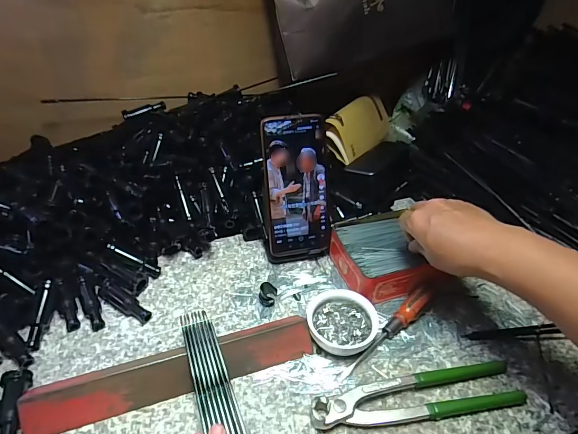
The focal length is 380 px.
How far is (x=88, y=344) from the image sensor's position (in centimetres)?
39.3

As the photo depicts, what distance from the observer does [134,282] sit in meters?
0.434

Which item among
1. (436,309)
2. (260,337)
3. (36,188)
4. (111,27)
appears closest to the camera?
(260,337)

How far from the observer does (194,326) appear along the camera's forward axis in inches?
14.40

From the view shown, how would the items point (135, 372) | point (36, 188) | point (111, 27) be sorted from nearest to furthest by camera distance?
point (135, 372)
point (36, 188)
point (111, 27)

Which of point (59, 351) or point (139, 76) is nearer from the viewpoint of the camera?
point (59, 351)

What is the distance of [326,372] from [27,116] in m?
0.567

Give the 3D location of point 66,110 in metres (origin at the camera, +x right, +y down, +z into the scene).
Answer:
(-0.343, -0.163, 0.583)

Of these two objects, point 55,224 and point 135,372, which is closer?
point 135,372

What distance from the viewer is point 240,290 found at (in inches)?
17.96

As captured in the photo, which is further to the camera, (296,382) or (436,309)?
(436,309)

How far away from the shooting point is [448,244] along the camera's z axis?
1.158ft

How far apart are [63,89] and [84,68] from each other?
4.5 cm

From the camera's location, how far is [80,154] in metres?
0.570

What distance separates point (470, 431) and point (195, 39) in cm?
61.7

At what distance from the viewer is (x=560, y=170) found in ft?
1.649

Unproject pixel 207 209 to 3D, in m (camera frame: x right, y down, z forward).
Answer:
(-0.111, -0.010, 0.516)

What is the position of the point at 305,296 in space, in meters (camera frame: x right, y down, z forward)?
(0.020, 0.094, 0.451)

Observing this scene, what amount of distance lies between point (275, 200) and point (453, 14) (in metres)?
0.503

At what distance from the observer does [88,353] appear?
1.260 feet

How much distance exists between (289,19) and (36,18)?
13.56 inches

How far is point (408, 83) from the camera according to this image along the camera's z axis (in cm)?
72.9

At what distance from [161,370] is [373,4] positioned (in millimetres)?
556
